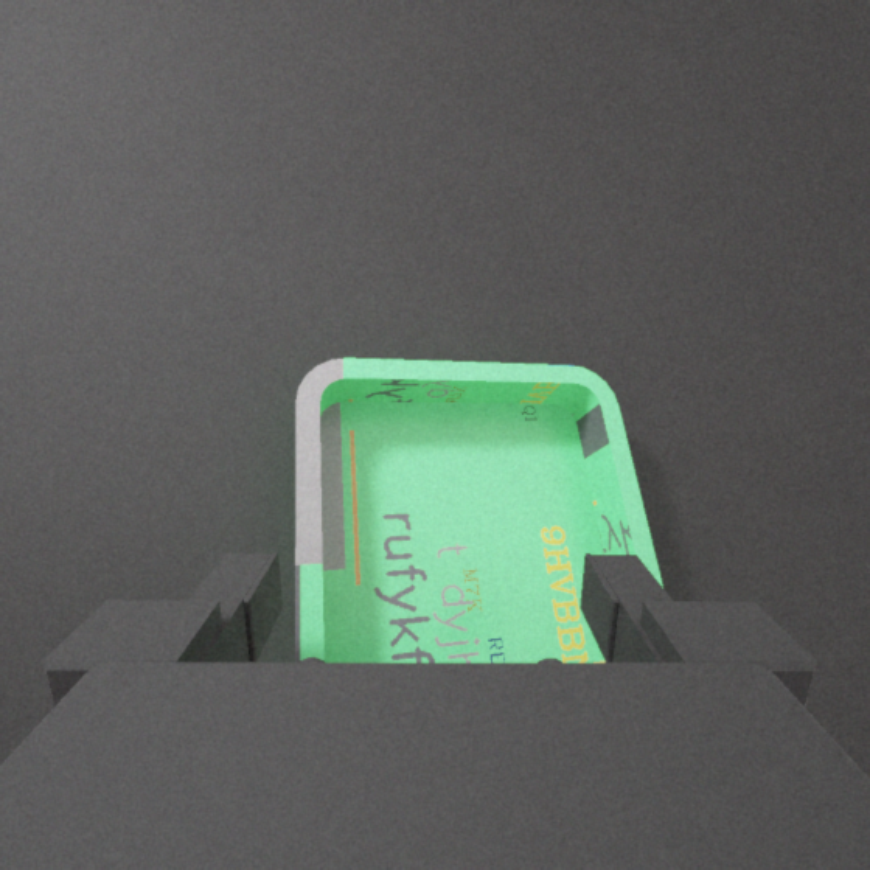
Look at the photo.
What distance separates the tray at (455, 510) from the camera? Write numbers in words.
Eighteen centimetres.
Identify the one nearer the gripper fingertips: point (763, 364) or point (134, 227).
Point (134, 227).
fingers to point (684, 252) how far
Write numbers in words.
Twenty-three centimetres.
